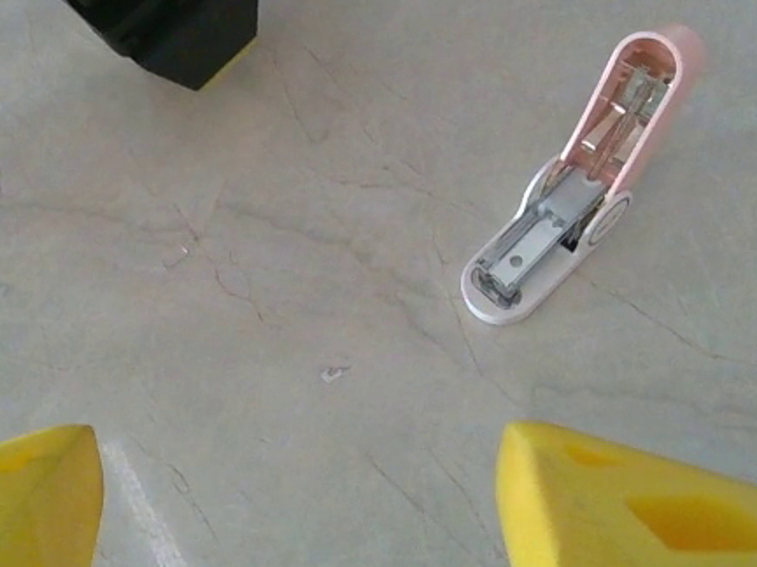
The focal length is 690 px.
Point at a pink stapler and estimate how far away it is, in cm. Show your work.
Position in the image: (579, 195)
Edges: (489, 320), (688, 30)
Apparent size = √((688 − 489)² + (320 − 30)²) = 352 px
Physical size ≈ 11.3 cm
Distance = focal length × physical size ÷ apparent size = 690 × 11.3 ÷ 352 = 22.2 cm
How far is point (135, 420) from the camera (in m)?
0.278
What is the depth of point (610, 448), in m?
0.081
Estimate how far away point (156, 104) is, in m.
0.352
